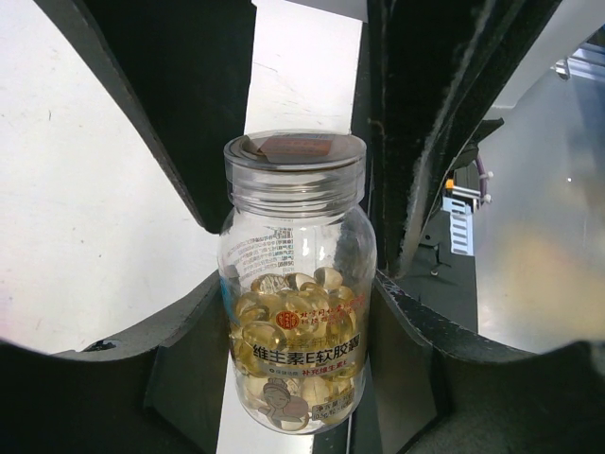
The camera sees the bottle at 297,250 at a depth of 104 mm.
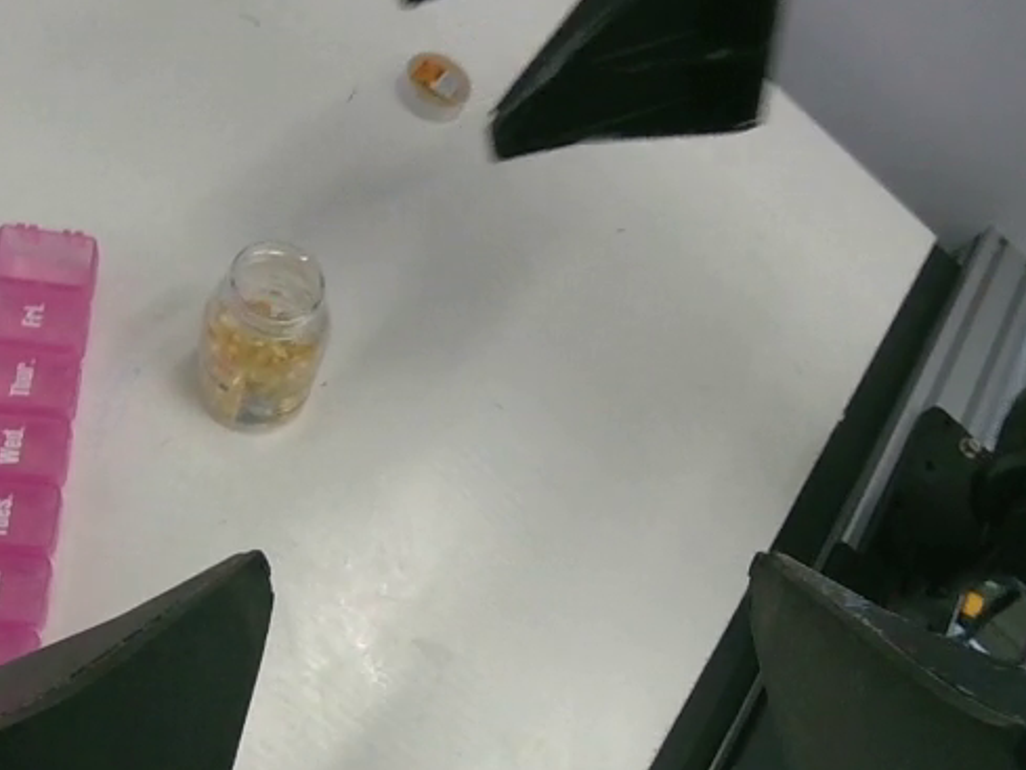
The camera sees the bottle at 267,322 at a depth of 304 mm.
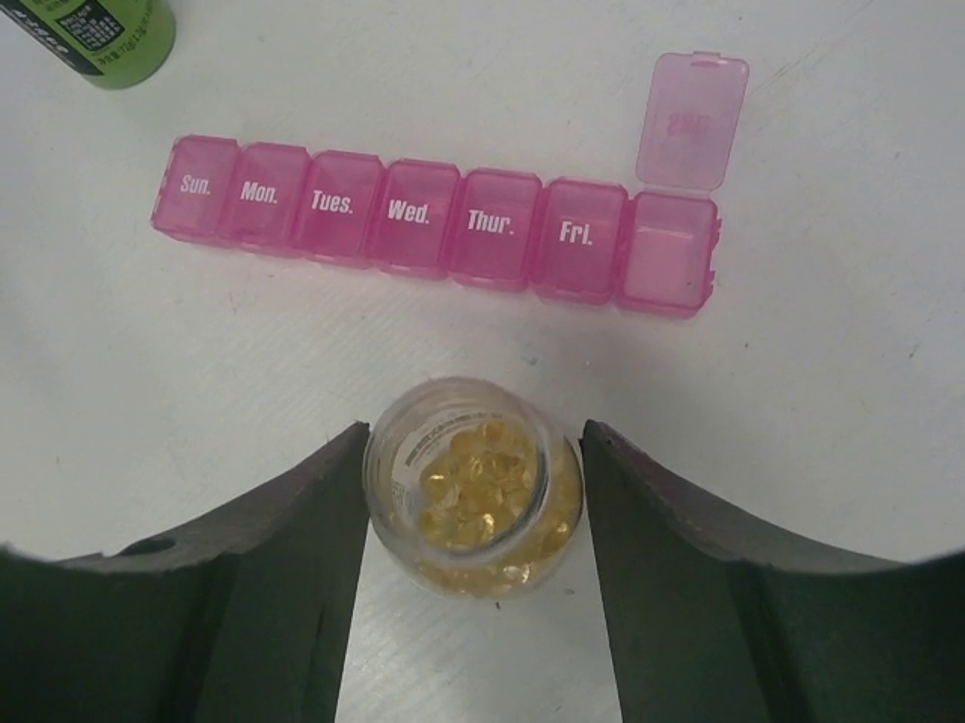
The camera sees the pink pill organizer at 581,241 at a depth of 189 mm.
